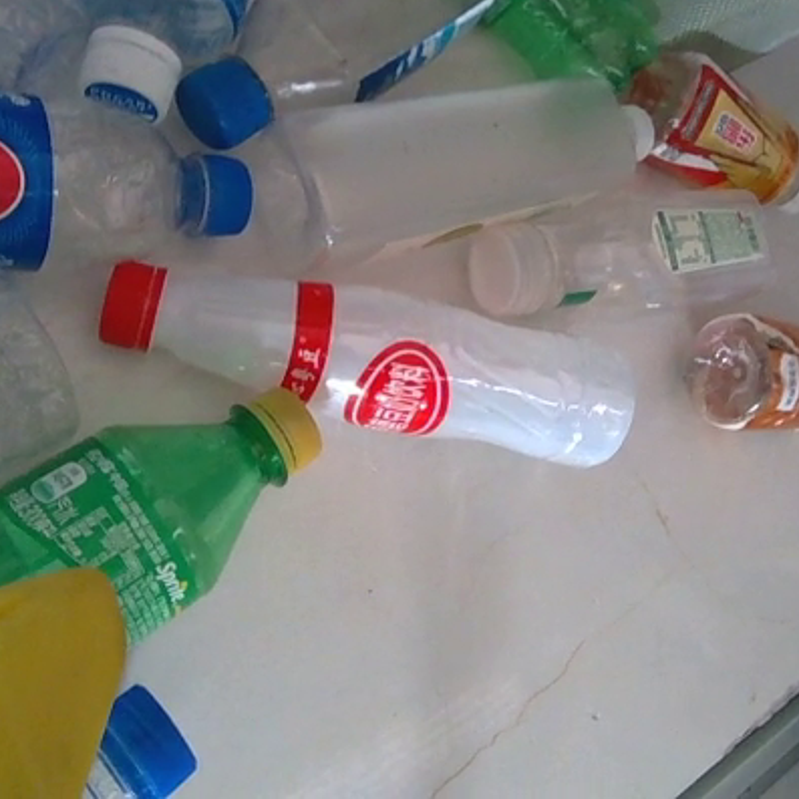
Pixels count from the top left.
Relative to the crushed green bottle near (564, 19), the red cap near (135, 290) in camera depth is closer.
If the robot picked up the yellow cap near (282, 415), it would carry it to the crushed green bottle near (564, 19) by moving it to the right in the frame.
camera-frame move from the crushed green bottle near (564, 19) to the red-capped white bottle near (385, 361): 7.6 cm to the left, 16.2 cm down and 10.5 cm back
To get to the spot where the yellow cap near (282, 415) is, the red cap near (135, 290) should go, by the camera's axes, 5.0 cm to the right, 4.2 cm down and 0.2 cm back.
